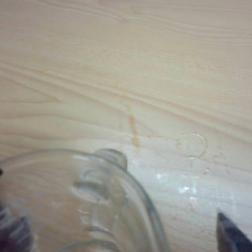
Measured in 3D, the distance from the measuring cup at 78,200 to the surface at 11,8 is 29.2 cm.
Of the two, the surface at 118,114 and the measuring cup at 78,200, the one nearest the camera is the measuring cup at 78,200.
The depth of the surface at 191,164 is 15.1 cm.
